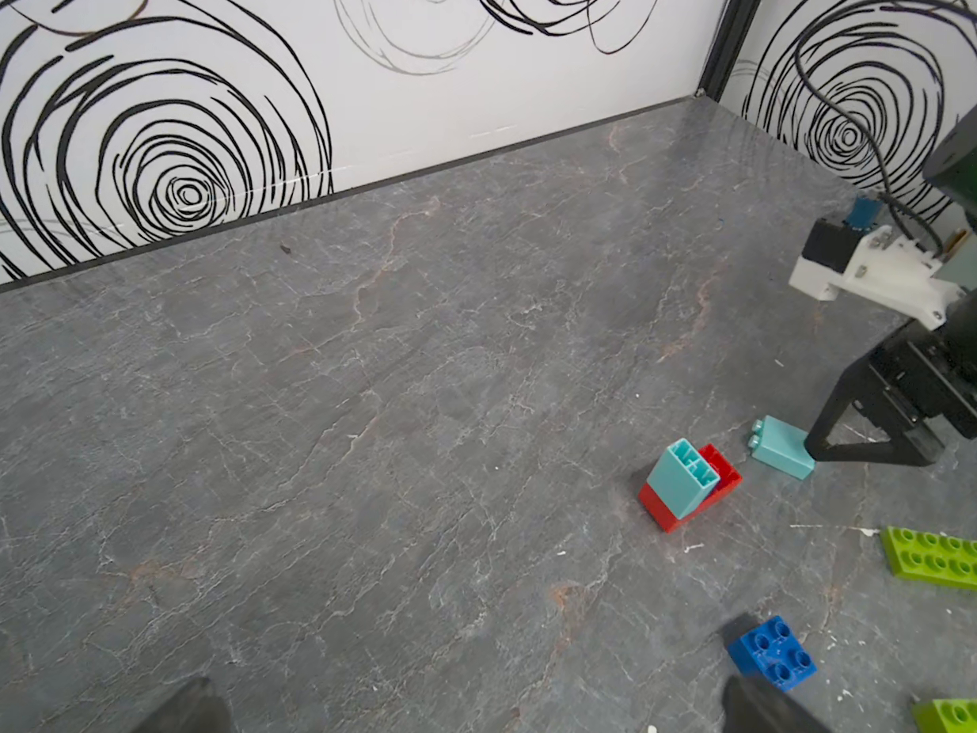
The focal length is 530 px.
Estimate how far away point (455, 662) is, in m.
0.305
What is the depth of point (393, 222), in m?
0.541
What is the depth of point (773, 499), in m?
0.388
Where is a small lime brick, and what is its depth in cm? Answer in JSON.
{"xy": [961, 731], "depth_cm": 28.8}
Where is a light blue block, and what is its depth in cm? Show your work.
Pixel: (681, 480)
Opposite edges: (659, 498), (702, 459)
Apparent size = sqrt((702 - 659)**2 + (498 - 459)**2) = 58 px
Actual size ~ 3.7 cm
Depth = focal length * actual size / apparent size = 530 * 3.7 / 58 = 33.8 cm
